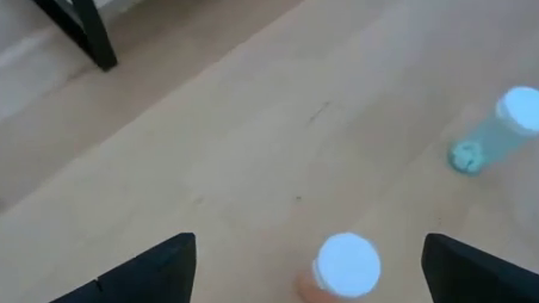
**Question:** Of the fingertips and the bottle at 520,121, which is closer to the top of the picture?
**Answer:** The bottle at 520,121

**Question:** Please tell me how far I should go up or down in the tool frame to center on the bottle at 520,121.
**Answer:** Up: 0.022 m

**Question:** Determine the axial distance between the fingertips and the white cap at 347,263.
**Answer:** About 0.042 m

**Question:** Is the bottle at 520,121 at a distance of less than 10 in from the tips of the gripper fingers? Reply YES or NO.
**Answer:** YES

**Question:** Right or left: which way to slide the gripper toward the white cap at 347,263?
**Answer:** Right

